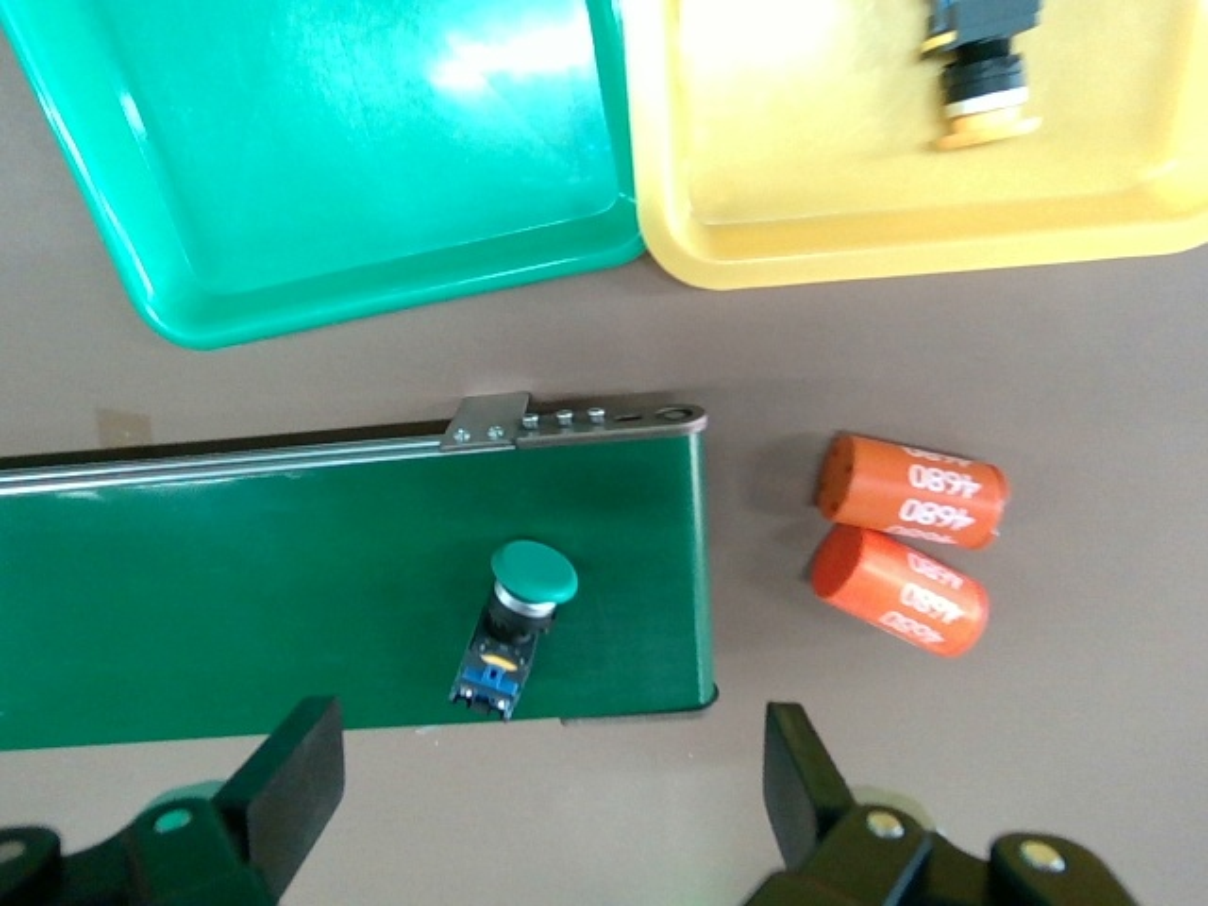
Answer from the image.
- gripper aperture needed for the green-capped button (centimetres)?
= 2.6
- how long is the green-capped button actually, not in the image
Measure in centimetres.
= 4.0
- So how far is the green tray at [295, 165] from the yellow tray at [789, 117] (centimetres)?
= 22.5
- Depth reading at the green-capped button (centimetres)?
= 33.0
